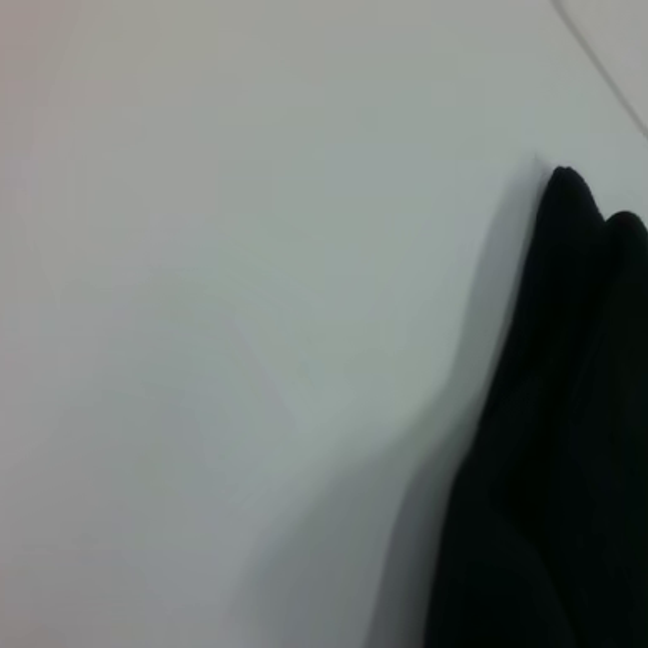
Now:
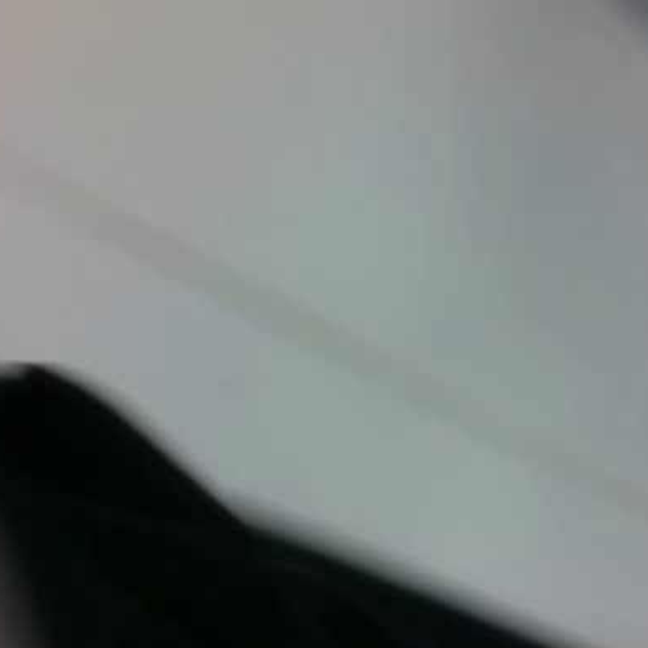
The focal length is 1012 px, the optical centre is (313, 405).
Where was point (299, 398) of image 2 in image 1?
[573, 110]
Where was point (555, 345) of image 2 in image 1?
out of view
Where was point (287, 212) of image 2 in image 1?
out of view
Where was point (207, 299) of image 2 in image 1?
out of view
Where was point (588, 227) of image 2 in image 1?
out of view
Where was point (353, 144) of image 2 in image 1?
out of view
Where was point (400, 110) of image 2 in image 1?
out of view
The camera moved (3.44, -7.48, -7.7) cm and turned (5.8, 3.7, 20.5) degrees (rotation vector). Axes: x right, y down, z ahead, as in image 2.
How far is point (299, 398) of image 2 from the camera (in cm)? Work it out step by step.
In image 1: (573, 110)
Lens distortion: small
Without the rotation = (573, 110) rotated by (-5.8, -3.7, -20.5) degrees = (403, 161)
Parallax in y = 161 − 398 = -237 px
Pixels from centre = 161 − 405 = -244 px
Depth = (focal length × move down − pixels from centre × move ahead) / parallax = (1012 × (-7.48) − (-244) × (-7.7)) / (-237) = (-7569.76 − 1878.8) / (-237) = -9448.56 / (-237) = 39.9 cm
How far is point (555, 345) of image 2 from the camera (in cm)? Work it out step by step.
In image 1: out of view, so can't triangulate
Depth by eye ≈ 55.9 cm
